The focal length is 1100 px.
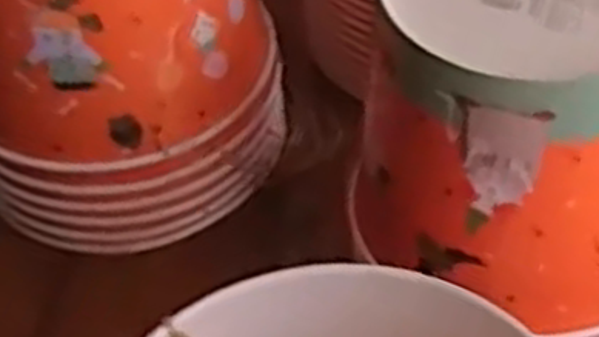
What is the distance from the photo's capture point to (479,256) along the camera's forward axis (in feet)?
1.47

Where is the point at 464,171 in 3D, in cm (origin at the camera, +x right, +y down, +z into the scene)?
(6.4, 0.1, 42.3)

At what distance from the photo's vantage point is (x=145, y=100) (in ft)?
1.67

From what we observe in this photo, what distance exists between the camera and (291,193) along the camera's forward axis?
1.961 feet

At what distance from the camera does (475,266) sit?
1.501ft

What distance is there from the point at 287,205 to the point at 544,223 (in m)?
0.19

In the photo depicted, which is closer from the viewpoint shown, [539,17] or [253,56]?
[539,17]

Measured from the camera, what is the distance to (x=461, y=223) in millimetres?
440

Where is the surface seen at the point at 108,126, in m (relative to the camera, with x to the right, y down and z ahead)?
(-0.087, -0.019, 0.513)

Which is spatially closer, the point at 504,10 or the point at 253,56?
the point at 504,10

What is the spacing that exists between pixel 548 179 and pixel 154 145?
19.8 centimetres

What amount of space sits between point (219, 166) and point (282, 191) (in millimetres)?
55

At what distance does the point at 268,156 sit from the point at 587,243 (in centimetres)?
20.8

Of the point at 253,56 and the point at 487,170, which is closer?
the point at 487,170

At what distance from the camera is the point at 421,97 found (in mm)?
420

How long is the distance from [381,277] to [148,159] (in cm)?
18.4

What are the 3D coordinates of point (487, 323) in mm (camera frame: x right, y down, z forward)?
(63, 52, 369)

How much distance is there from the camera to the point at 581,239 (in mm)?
439

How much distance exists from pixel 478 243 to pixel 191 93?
0.16 m

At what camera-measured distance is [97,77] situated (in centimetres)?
49.6

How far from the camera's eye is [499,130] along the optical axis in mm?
403
